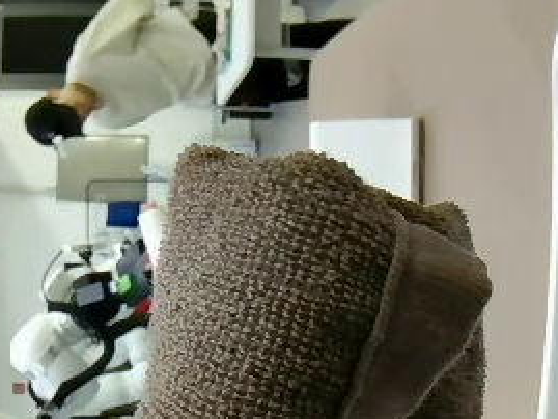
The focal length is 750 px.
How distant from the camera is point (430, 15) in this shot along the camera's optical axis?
725 mm

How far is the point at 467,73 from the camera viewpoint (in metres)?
0.645

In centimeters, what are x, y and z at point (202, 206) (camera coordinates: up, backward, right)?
(0.1, -13.0, -1.3)

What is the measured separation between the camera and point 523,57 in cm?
54.9

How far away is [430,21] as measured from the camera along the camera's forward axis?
723 millimetres

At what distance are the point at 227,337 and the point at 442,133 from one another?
2.006 ft

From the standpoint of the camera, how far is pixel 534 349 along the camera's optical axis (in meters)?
0.522

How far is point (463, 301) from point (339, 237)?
2.8cm

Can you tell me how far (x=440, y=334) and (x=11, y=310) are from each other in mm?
5417

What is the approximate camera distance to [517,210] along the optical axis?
0.555 m

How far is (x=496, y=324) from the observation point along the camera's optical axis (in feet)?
1.907

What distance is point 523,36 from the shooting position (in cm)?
54.8

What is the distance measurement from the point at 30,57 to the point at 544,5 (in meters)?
5.210

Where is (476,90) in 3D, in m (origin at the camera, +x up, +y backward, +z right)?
(0.103, -0.627, 0.168)

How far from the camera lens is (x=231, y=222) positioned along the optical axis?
0.124 metres

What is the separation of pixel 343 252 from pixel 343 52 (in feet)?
3.085

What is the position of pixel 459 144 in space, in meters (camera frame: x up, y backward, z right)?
(0.060, -0.663, 0.161)
